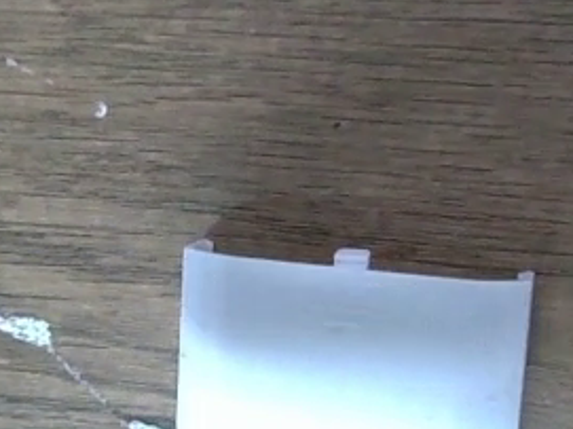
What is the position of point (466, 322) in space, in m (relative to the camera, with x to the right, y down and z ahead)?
(0.026, 0.015, 0.117)

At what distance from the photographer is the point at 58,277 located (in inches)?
5.77

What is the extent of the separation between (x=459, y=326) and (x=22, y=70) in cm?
8.5

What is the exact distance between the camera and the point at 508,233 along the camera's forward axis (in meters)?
0.12

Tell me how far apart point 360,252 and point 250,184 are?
23 mm

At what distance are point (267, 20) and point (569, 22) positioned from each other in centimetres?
4.7

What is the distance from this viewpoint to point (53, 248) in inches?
5.76

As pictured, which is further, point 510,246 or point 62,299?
point 62,299

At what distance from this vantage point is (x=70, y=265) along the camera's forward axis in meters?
0.15

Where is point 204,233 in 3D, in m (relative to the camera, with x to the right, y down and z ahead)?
(-0.013, 0.003, 0.139)

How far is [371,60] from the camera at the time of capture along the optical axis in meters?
0.13

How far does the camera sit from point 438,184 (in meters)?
0.13

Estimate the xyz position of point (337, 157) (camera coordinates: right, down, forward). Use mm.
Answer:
(8, -9, 131)

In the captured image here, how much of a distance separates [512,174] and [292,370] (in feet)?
0.15

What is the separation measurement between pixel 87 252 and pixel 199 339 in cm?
2.8

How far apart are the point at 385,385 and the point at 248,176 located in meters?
0.04

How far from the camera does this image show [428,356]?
119 mm

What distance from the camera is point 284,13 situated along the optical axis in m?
0.13

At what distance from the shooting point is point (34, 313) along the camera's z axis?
0.488ft
